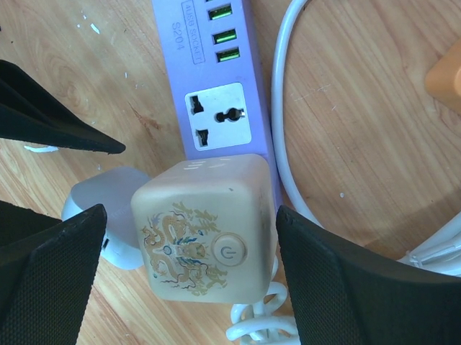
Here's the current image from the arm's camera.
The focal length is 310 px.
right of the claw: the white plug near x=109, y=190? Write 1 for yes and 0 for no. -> 0
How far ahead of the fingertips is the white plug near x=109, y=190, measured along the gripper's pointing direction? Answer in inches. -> about 0.8 inches
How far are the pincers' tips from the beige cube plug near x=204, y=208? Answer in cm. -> about 2.5 centimetres
